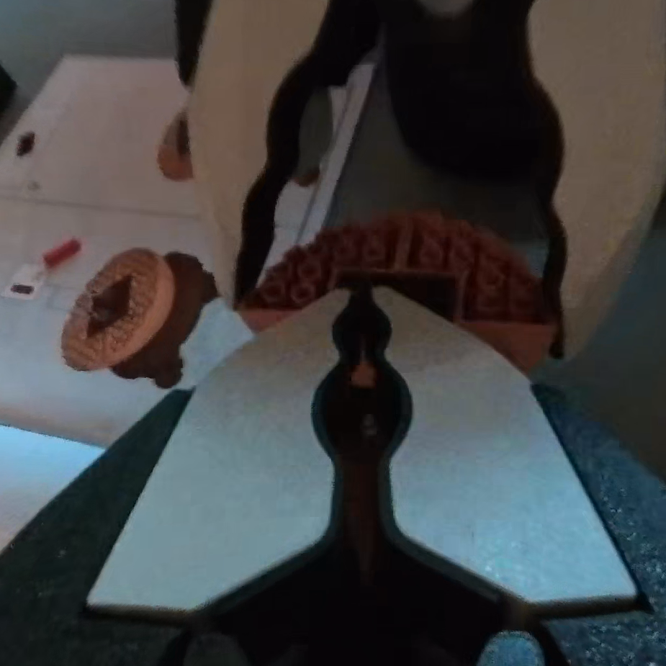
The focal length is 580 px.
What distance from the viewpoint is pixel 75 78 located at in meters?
0.314

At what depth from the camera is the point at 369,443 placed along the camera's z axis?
0.526 ft

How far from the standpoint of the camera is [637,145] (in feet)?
0.380

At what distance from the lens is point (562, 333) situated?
0.448 feet

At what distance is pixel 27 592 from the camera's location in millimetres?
68

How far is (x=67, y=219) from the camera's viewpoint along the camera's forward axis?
266mm

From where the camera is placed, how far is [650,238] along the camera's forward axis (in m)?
0.202

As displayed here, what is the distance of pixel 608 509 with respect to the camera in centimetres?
7.2
